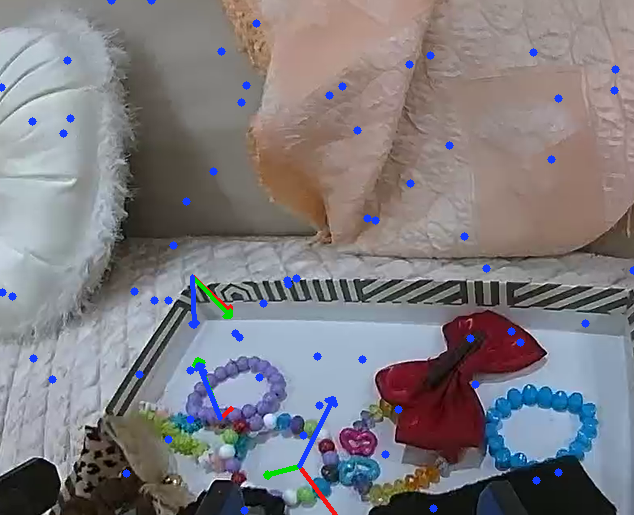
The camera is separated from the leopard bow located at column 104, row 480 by 27 centimetres.
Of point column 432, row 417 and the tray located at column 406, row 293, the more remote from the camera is the tray located at column 406, row 293.
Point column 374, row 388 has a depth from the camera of 30 centimetres.
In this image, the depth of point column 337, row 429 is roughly 29 centimetres.
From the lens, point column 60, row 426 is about 37 centimetres away.
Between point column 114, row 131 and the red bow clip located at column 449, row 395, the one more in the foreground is the red bow clip located at column 449, row 395.
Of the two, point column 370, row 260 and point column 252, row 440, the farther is point column 370, row 260.
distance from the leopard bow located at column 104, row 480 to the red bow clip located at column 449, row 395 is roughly 22 centimetres
